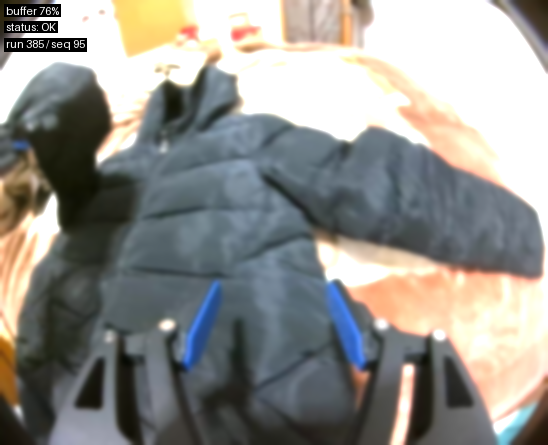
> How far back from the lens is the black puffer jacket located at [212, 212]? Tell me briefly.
The distance between the lens and the black puffer jacket located at [212, 212] is 22.7 cm.
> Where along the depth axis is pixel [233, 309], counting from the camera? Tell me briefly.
Along the camera's viewing axis, pixel [233, 309] is 15.7 cm out.
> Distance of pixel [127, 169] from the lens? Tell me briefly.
The distance from the camera to pixel [127, 169] is 31.4 cm.
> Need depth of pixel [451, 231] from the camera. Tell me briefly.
The z-distance from the camera to pixel [451, 231] is 17.7 cm.
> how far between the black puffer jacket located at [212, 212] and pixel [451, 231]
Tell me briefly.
The black puffer jacket located at [212, 212] and pixel [451, 231] sit about 27.7 cm from each other.
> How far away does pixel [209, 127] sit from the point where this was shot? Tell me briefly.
Pixel [209, 127] is at a depth of 31.7 cm.
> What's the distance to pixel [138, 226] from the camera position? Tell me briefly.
Pixel [138, 226] is at a depth of 24.1 cm.
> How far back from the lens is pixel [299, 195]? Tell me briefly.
Along the camera's viewing axis, pixel [299, 195] is 21.9 cm out.
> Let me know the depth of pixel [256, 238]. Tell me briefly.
The distance from the camera to pixel [256, 238] is 20.3 cm.
